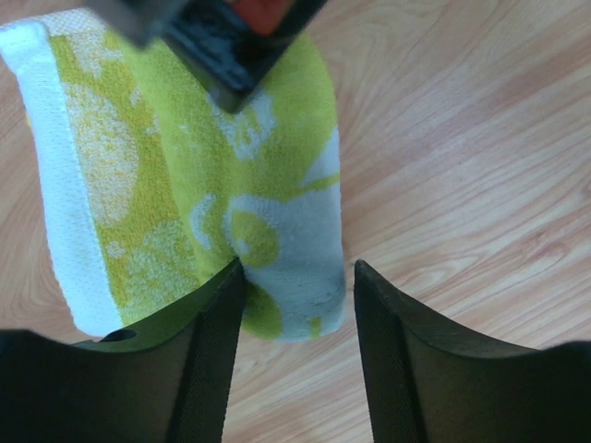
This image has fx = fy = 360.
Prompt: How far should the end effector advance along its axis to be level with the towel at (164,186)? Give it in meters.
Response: 0.018 metres

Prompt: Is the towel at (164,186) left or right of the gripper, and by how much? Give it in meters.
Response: 0.051 metres to the left

